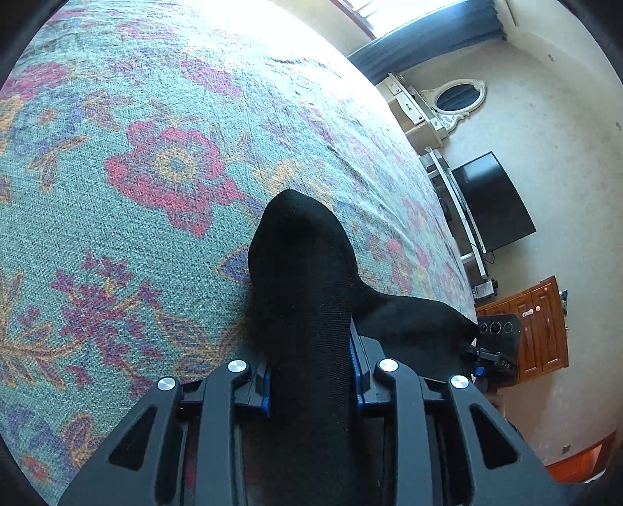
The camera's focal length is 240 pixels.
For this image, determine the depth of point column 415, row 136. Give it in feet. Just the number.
6.6
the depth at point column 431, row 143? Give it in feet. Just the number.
6.9
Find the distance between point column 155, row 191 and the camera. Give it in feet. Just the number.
0.3
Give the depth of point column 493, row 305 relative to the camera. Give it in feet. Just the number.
4.2
